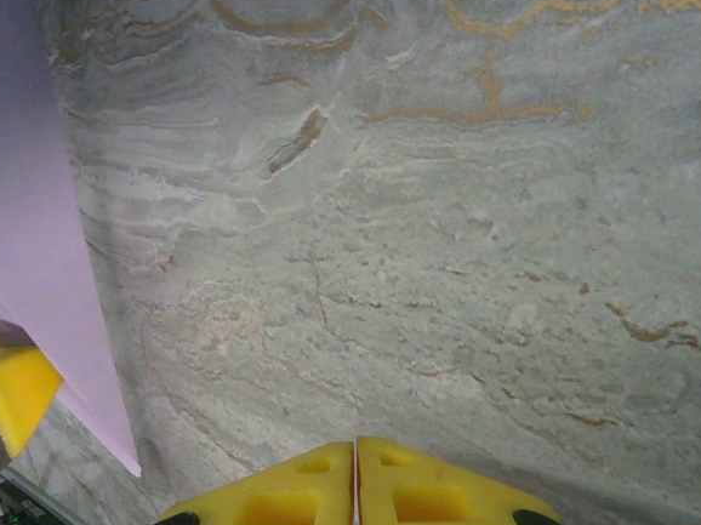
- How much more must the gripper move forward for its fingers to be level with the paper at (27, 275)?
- Still 0.089 m.
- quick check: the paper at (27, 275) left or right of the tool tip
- left
